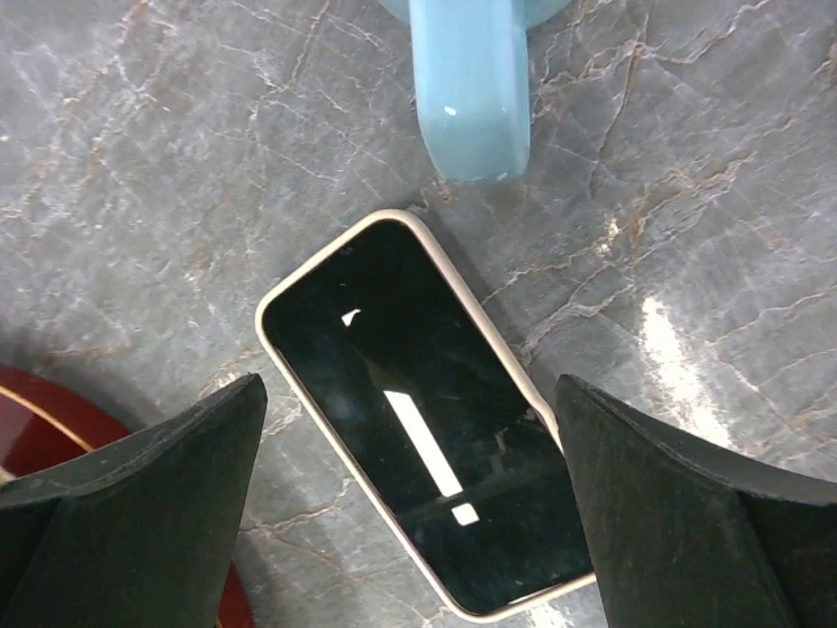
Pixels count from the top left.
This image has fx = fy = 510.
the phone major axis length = 0.150 metres
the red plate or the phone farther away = the red plate
